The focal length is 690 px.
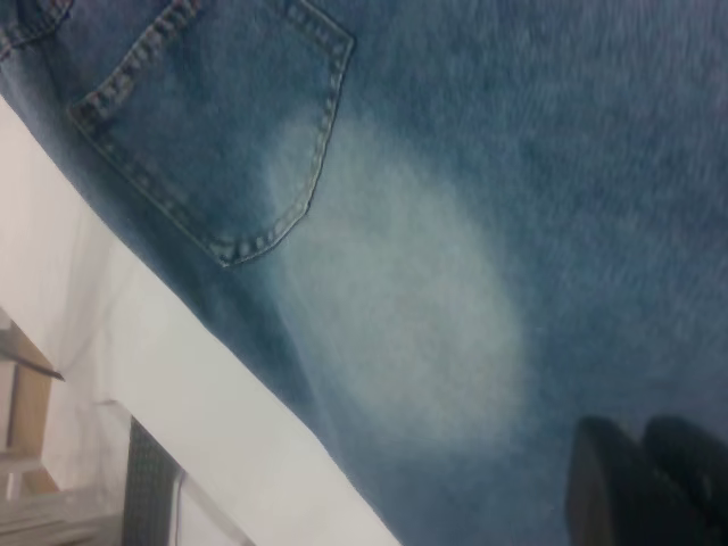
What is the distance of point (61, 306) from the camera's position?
0.54 metres

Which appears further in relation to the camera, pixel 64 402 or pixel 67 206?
pixel 64 402

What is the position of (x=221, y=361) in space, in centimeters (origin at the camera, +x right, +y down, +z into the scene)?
(-7.4, 4.4, 37.1)

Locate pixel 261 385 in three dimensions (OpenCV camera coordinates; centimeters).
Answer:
(-4.9, 5.3, 34.5)

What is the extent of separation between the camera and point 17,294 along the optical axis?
1.998ft

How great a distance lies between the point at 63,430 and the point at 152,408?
43.01 inches

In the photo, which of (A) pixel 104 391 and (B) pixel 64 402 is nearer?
(A) pixel 104 391

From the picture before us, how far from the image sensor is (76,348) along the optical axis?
0.51 metres

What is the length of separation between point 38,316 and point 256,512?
0.32 metres

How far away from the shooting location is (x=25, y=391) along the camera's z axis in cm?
283.7

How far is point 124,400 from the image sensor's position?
45.3 cm

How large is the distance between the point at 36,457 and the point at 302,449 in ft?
4.54

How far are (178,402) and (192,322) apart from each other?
1.92 inches

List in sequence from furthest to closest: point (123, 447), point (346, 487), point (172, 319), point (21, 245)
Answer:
point (123, 447), point (21, 245), point (172, 319), point (346, 487)

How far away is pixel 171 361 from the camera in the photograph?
1.347ft

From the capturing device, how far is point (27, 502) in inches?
49.23

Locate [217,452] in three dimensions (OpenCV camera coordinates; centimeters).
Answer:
(-7.5, 9.2, 37.2)

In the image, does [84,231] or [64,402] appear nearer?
[84,231]

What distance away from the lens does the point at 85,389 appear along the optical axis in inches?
19.60

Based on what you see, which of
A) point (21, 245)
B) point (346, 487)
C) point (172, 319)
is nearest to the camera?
point (346, 487)

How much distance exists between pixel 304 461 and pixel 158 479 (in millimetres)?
838

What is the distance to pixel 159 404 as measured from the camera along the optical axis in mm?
419

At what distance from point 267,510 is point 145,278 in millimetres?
177
